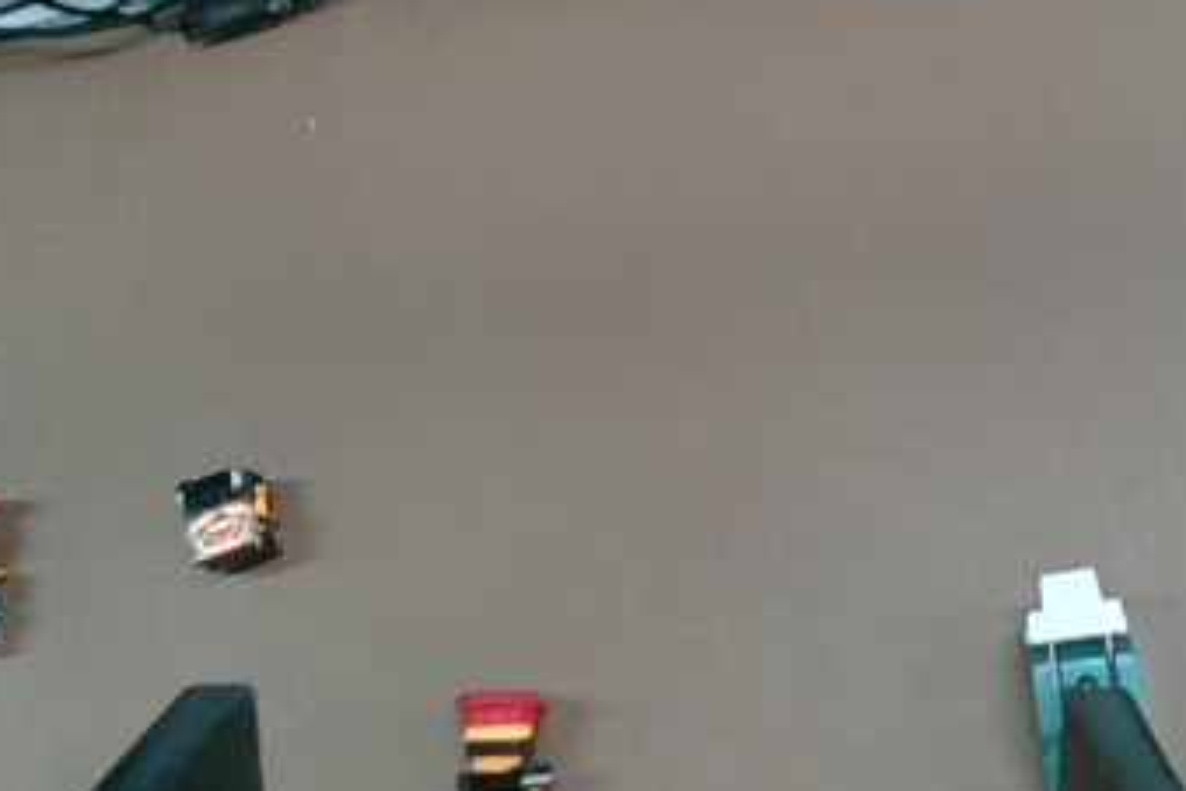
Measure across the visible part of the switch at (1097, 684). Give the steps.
Actual size ≈ 4.4 cm
Edges: (1030, 694), (1141, 678)
Apparent size = √((1141 - 1030)² + (694 - 678)²) = 112 px
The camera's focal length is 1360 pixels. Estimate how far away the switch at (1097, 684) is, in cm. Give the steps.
Distance = focal length · actual size / apparent size = 1360 · 4.4 / 112 = 53.4 cm
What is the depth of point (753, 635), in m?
0.609
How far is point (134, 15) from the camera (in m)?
0.809
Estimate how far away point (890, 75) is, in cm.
70.3
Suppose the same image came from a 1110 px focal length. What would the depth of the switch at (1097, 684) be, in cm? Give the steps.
Distance = focal length · actual size / apparent size = 1110 · 4.4 / 112 = 43.6 cm
